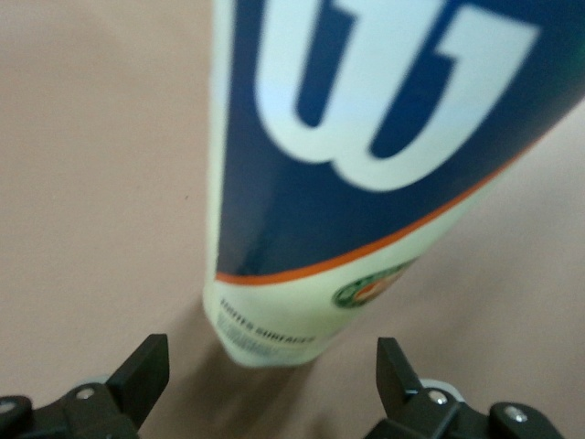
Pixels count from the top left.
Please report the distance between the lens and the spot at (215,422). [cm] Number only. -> 17
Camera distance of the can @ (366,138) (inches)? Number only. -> 3
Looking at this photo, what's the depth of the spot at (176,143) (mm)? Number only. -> 267
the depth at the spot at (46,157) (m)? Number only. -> 0.24
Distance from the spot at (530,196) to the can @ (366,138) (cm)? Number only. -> 32
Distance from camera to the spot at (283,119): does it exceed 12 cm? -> no
